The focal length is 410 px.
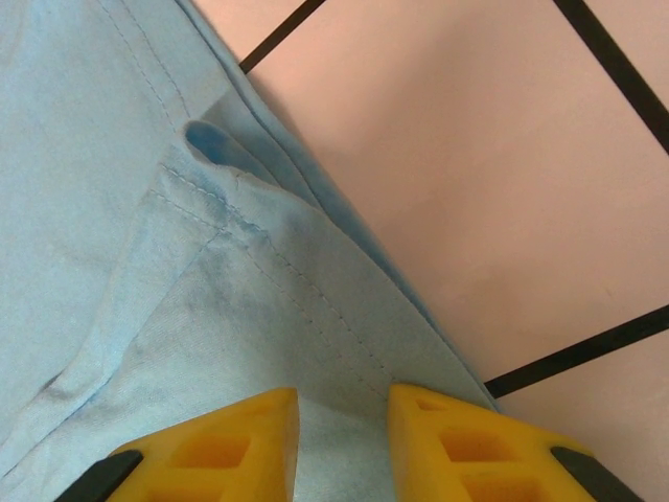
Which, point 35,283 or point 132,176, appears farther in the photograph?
point 35,283

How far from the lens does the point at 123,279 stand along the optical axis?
0.13 m

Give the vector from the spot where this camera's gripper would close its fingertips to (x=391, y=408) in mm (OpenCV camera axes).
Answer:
(10, -2, -6)

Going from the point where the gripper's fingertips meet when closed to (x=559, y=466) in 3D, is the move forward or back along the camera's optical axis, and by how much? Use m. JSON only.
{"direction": "back", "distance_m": 0.035}

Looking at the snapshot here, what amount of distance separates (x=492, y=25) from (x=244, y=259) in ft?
0.26

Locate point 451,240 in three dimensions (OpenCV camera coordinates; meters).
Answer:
(0.026, -0.003, 0.091)

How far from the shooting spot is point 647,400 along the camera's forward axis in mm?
77

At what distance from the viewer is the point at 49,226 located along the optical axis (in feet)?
0.48

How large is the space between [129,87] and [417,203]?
10.0cm

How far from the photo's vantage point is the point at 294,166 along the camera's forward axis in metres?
0.10

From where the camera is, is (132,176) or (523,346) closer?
(523,346)

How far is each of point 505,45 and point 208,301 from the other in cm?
9.6

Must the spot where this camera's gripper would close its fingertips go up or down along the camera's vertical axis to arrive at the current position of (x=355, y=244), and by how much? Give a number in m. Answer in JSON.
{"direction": "up", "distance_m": 0.037}

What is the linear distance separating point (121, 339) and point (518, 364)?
115 mm

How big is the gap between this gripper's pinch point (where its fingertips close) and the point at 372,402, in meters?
0.008

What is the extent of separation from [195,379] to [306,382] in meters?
0.04

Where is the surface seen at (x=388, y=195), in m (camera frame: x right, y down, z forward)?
(0.013, -0.014, 0.096)

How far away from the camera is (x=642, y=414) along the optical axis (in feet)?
0.25

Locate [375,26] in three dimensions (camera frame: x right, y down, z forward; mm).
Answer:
(10, -54, 96)

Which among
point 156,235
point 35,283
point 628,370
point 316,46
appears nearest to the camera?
point 628,370

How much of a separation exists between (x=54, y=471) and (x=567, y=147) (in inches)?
7.55

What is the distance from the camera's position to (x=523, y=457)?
0.06m

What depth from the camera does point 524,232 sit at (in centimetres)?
8.5

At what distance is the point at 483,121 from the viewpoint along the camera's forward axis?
87mm

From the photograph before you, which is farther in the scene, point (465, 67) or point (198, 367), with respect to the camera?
point (198, 367)

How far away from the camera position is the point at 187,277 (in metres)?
0.12

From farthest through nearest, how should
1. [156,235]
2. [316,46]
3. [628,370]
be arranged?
[156,235], [316,46], [628,370]
